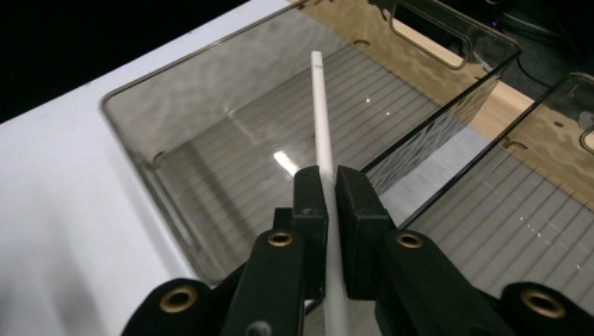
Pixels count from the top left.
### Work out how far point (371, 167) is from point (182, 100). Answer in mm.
Looks like 164 mm.

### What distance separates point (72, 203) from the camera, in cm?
Estimated at 25.2 cm.

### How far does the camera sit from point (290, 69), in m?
Around 0.302 m.

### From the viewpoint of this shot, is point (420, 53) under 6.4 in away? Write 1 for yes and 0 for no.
0

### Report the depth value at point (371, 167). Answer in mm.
Its depth is about 170 mm.

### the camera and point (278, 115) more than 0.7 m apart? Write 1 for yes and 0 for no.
0

